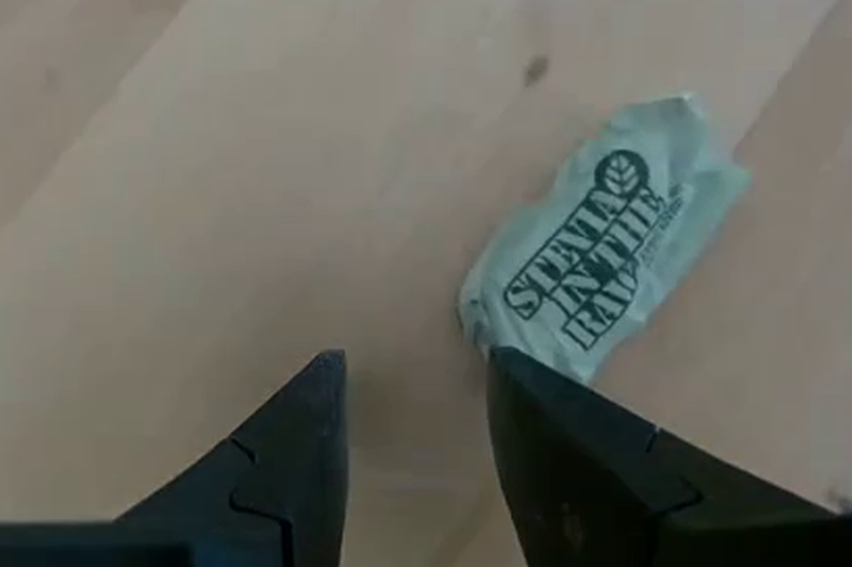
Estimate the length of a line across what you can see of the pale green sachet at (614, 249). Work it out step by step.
Actual span ≈ 2.7 cm
Opposite edges: (552, 189), (664, 297)
Apparent span = √((664 - 552)² + (297 - 189)²) = 156 px
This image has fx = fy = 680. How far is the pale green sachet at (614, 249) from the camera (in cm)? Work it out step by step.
Depth = focal length × actual span / apparent span = 680 × 2.7 / 156 = 11.8 cm
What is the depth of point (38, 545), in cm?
3.5
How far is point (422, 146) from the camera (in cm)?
11.6
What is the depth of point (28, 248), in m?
0.109
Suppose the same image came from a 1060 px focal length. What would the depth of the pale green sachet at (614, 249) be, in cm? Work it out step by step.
Depth = focal length × actual span / apparent span = 1060 × 2.7 / 156 = 18.3 cm
